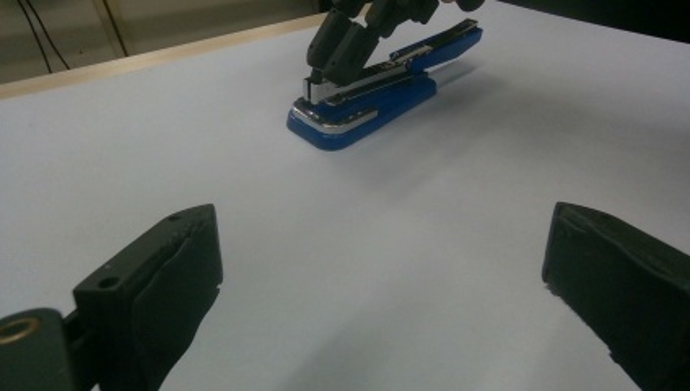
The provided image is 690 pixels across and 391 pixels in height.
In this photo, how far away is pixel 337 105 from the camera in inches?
9.75

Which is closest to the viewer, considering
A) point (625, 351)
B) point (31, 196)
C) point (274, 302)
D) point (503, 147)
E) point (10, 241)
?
point (625, 351)

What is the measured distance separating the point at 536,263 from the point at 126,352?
0.597 ft

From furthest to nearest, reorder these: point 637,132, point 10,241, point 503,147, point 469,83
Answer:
point 469,83, point 637,132, point 503,147, point 10,241

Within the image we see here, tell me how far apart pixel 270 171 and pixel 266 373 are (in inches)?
4.99

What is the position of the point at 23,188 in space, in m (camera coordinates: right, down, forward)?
(-0.196, -0.005, 0.214)

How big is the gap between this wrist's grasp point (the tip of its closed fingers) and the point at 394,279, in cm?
6.9

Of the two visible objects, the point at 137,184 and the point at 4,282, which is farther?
the point at 137,184

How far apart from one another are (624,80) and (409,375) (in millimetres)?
375

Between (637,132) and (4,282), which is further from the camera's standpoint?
(637,132)

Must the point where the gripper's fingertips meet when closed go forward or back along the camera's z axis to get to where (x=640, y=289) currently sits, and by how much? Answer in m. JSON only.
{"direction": "back", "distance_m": 0.051}

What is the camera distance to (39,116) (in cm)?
27.2

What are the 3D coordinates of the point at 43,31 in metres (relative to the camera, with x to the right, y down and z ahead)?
(-0.903, -0.489, 1.048)

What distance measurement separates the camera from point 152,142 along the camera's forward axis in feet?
0.827

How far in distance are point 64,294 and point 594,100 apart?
408 millimetres

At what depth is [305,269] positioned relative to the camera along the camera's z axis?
17.5cm

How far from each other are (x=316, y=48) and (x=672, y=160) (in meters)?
0.265

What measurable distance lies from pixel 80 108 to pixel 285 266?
0.781ft

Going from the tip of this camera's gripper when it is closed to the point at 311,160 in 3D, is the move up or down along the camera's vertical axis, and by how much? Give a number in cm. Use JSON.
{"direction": "up", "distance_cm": 3.1}

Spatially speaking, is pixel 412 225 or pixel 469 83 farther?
pixel 469 83

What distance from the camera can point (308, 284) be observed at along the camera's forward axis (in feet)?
0.555

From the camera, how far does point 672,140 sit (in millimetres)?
270

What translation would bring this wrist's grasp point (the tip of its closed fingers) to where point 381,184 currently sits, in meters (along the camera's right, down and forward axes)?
(0.013, -0.014, 0.110)

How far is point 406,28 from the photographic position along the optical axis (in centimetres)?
44.3

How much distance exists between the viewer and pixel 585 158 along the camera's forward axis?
9.85 inches

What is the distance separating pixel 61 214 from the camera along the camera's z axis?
198mm

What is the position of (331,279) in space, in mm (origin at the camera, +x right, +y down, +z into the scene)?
(-7, 40, 171)
